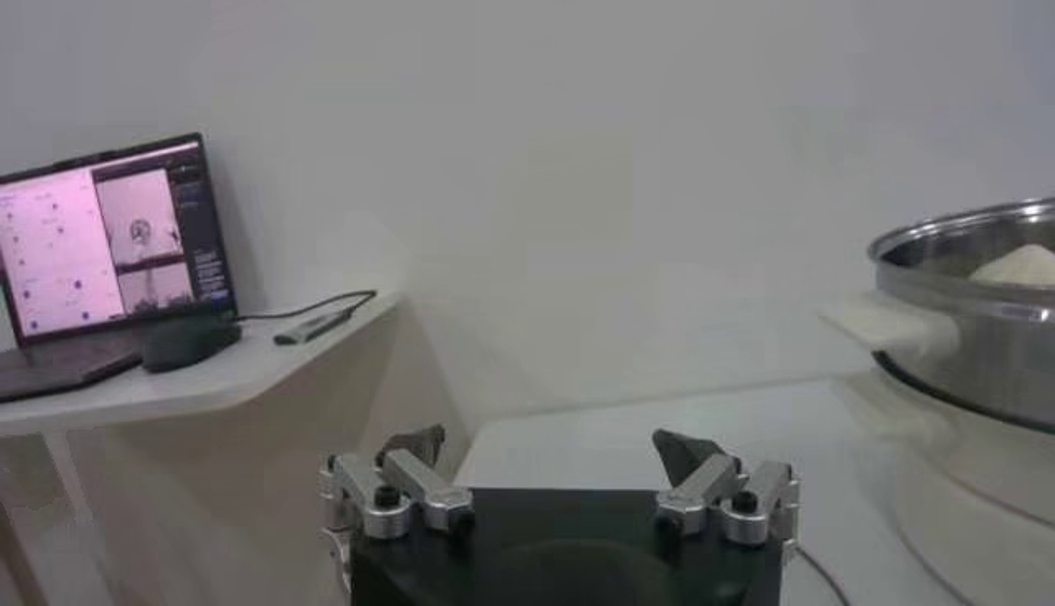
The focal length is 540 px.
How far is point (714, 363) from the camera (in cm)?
69.8
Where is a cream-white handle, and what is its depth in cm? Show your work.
Location: (887, 325)
Edge pixels: (829, 305), (955, 349)
Apparent span = sqrt((955 - 829)^2 + (349 - 305)^2) = 133 px
Real span ≈ 8.0 cm
Depth = focal length * real span / apparent span = 540 * 8.0 / 133 = 32.5 cm
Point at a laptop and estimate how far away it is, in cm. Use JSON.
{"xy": [111, 242], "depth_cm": 76.6}
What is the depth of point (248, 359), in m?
0.517
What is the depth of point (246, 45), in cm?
71.0
